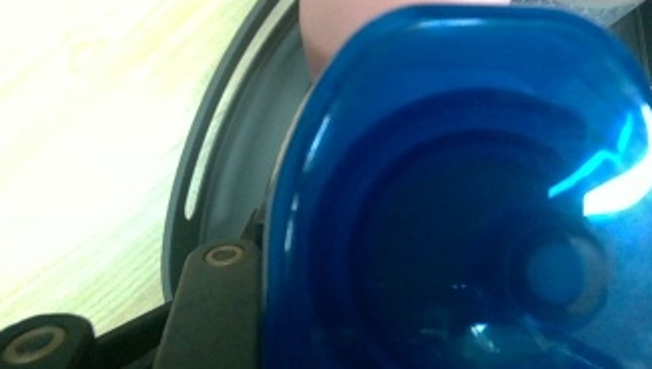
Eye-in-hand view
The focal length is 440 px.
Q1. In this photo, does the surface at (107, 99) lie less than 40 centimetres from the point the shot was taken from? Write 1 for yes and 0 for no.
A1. 1

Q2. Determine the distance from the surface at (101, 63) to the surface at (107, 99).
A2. About 1.8 centimetres apart.

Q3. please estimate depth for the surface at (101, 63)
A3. Depth: 21.2 centimetres.

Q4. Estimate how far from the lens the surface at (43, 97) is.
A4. Looks like 21.1 centimetres.

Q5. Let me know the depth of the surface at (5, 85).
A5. The depth is 21.2 centimetres.

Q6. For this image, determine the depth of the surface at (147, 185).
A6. 20.6 centimetres.

